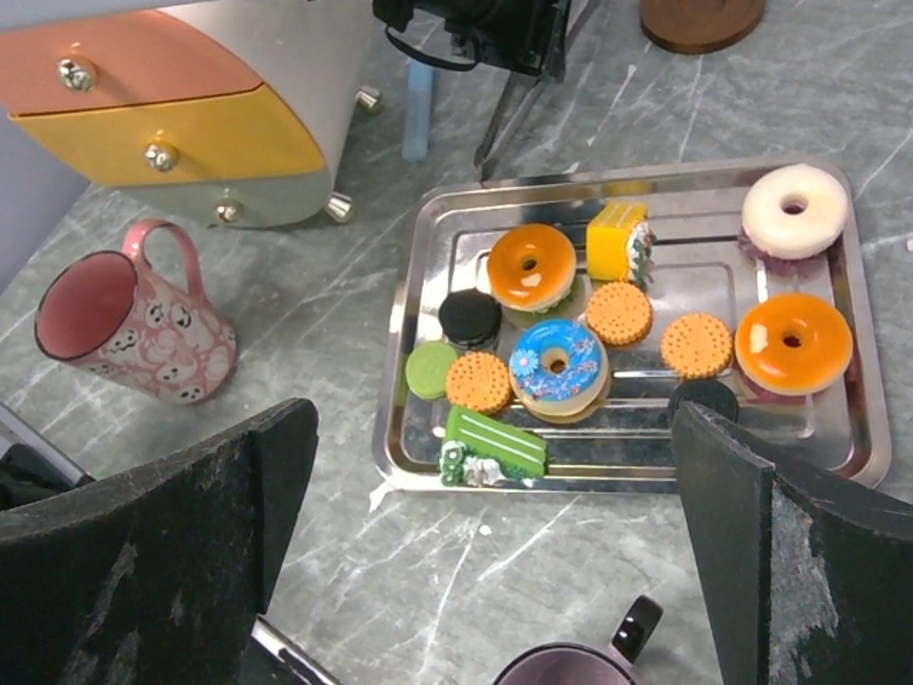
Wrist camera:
Question: Would a hand coming straight in from the left edge of the frame pass the orange doughnut at (792, 331)'s horizontal position before reaching the blue doughnut at (561, 338)'s?
Answer: no

Question: If a caption for this image read 'the orange doughnut at (792, 331) is on the left, the blue doughnut at (561, 338) is on the right', would the caption contain an error?
Answer: yes

